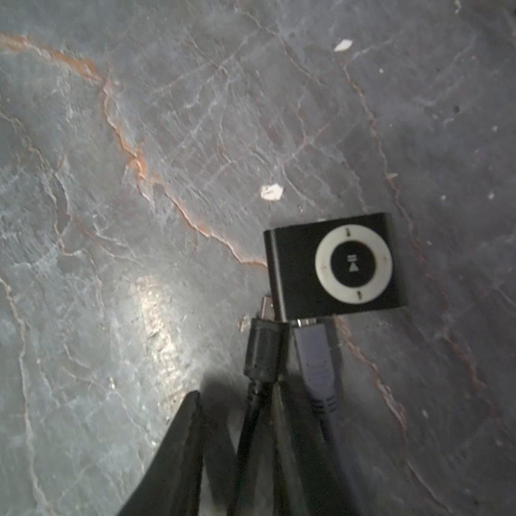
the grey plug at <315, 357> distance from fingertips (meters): 0.032
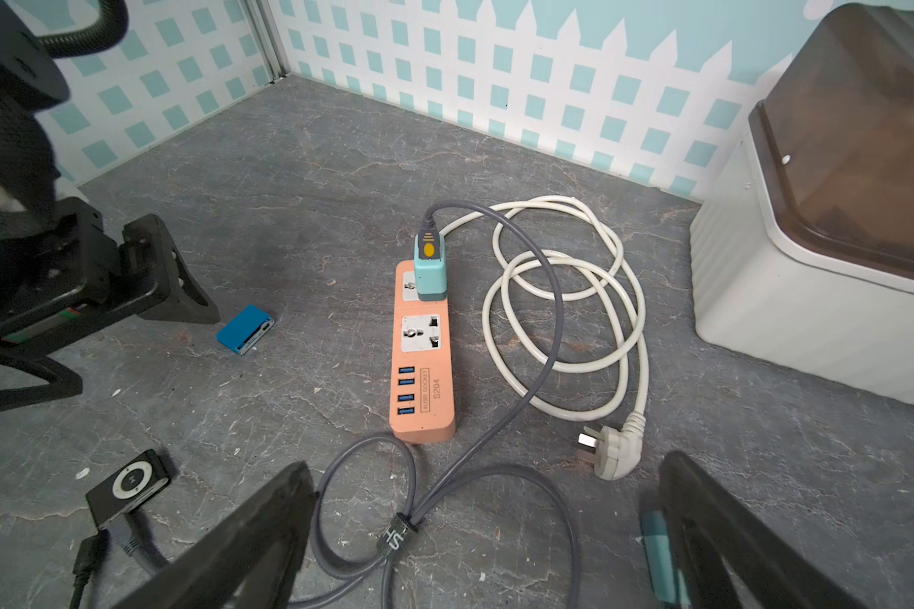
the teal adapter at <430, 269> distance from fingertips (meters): 0.205
